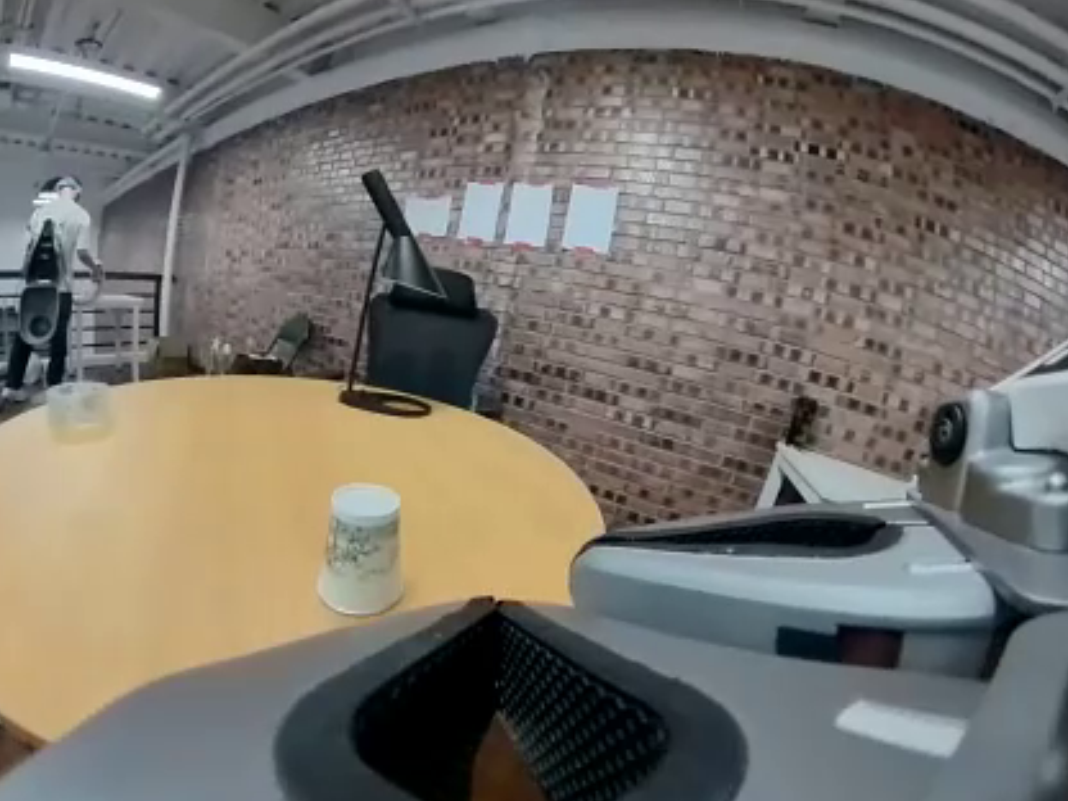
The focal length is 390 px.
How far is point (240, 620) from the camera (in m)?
0.247
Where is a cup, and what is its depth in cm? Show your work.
Pixel: (363, 548)
Edge pixels: (327, 549), (401, 549)
Size in pixels = 401 - 327 = 74 px
Real size ≈ 5.9 cm
Distance = focal length · real size / size in pixels = 390 · 5.9 / 74 = 31.1 cm
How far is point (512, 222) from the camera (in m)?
1.755
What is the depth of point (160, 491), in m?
0.370
